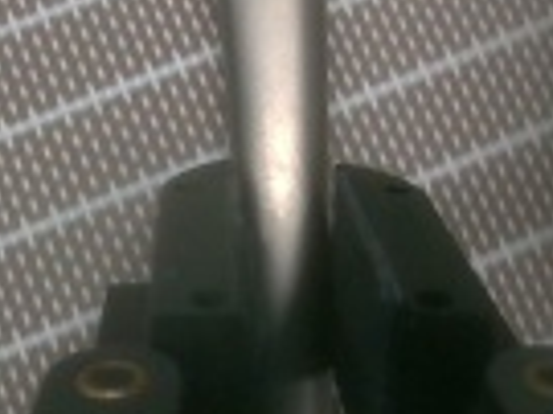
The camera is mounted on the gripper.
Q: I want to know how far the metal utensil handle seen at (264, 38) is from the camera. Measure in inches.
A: 3.9
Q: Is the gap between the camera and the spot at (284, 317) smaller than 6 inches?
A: yes
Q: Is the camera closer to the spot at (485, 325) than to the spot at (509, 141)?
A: yes
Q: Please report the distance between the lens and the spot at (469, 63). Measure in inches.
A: 4.6
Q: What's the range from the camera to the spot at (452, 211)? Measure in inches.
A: 4.5
